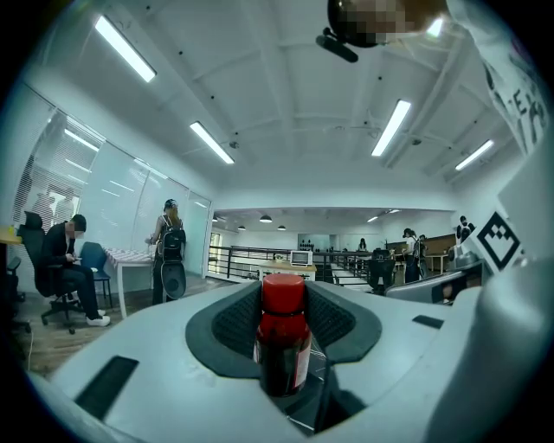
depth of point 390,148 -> The distance between the lens and point 390,148 is 257 cm.
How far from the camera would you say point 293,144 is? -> The camera sees point 293,144 at a depth of 308 cm.
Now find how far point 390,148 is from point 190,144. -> In the real scene, point 190,144 and point 390,148 are separated by 516 cm, point to point.
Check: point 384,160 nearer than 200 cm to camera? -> No
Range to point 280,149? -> Point 280,149 sits 335 cm from the camera.
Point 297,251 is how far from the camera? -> As far as I can tell, point 297,251 is 254 cm from the camera.
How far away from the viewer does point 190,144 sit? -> The camera is separated from point 190,144 by 264 cm.
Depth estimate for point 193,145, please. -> From the lens, point 193,145 is about 273 cm away.
